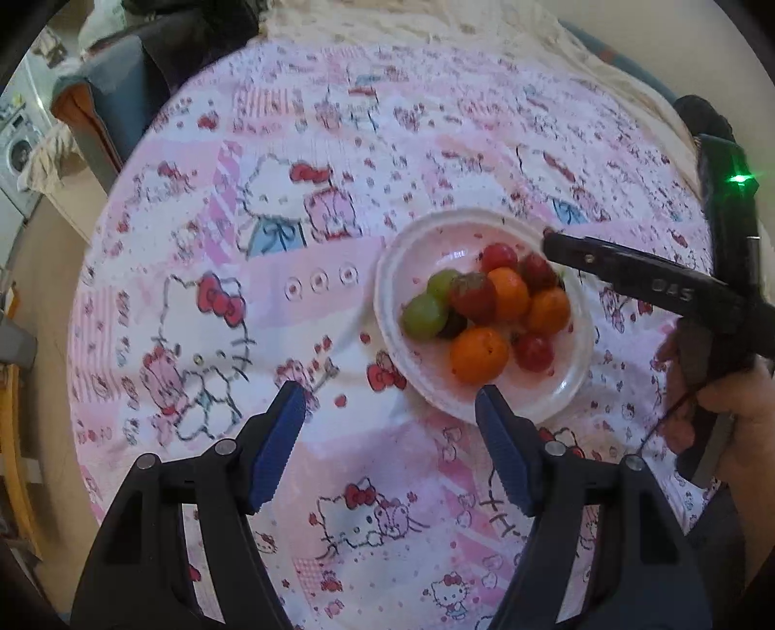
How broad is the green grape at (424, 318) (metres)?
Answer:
It's about 0.034 metres across.
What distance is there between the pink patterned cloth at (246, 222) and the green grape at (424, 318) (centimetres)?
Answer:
My estimate is 17.3 centimetres.
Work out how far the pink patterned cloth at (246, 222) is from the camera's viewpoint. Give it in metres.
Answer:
Roughly 0.232 metres.
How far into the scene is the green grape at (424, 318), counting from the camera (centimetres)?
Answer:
Approximately 21.3 centimetres.
